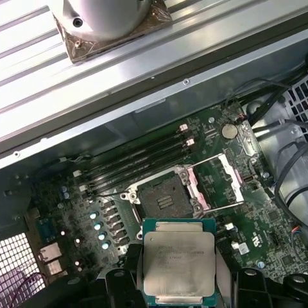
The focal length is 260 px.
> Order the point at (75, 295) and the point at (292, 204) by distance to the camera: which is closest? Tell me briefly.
It looks like the point at (75, 295) is nearer.
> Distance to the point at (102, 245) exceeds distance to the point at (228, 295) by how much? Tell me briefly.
Roughly 20.5 cm farther from the camera.
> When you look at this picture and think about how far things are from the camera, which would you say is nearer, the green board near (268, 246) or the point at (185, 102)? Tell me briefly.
The point at (185, 102), it seems.
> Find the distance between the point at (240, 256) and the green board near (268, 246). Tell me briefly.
Roughly 3.8 cm in a straight line.
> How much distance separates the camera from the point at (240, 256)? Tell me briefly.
31.9 cm, roughly.
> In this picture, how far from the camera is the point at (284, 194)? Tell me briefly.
Somewhere near 33.5 cm.
